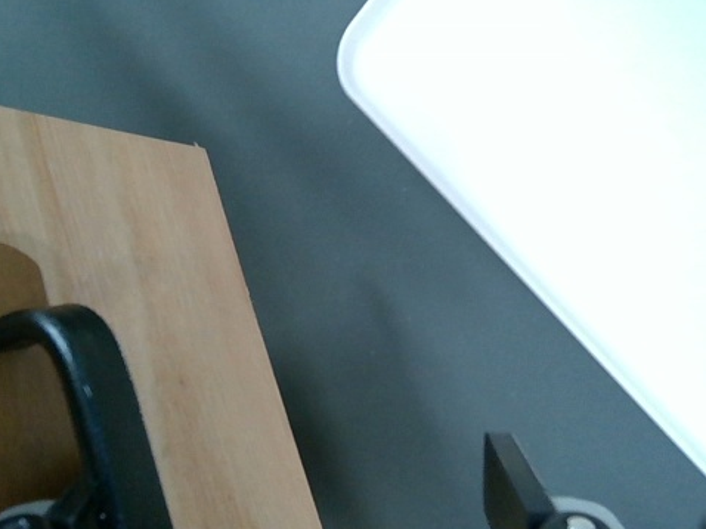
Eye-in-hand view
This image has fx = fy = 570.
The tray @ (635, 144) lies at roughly 12.3 inches from the camera.
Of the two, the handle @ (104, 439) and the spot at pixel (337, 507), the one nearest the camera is the handle @ (104, 439).
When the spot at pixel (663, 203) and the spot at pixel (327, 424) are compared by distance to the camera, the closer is the spot at pixel (663, 203).
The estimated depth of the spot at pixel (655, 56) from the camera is 12.0 inches.
